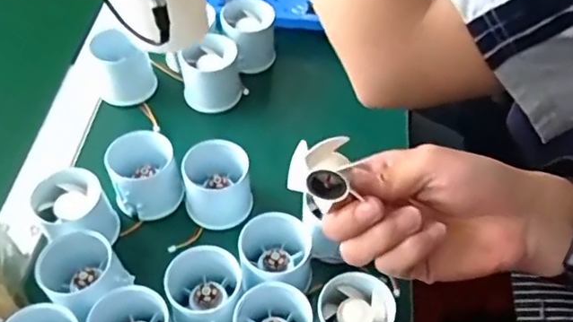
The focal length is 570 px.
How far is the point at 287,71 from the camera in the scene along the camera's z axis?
62.3 centimetres

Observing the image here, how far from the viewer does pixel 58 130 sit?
1.829ft

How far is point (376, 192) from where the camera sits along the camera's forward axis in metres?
0.325

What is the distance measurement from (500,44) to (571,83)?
78 millimetres

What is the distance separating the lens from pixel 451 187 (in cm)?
32.7

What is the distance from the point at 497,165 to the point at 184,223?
0.261m

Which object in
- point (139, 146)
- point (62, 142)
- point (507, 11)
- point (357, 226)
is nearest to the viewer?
point (357, 226)

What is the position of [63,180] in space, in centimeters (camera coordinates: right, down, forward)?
(-17.3, 1.6, 44.6)

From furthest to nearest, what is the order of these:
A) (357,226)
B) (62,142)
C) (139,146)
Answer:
1. (62,142)
2. (139,146)
3. (357,226)

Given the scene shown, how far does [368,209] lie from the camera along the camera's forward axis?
1.033ft

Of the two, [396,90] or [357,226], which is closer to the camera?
[357,226]

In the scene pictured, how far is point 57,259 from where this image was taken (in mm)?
414

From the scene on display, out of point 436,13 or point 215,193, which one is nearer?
point 436,13

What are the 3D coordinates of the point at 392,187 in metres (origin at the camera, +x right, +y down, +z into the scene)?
(0.062, 0.016, 0.327)

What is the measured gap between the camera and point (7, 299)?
39.1cm

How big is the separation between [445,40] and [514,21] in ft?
0.145

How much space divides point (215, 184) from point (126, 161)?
0.075 meters

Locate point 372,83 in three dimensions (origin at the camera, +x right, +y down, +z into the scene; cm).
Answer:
(6.2, -5.5, 40.9)

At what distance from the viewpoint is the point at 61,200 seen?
438 mm

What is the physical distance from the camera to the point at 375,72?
40.3 centimetres

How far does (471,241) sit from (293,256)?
14.8cm

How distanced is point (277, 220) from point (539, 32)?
220 mm

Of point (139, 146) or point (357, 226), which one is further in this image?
point (139, 146)
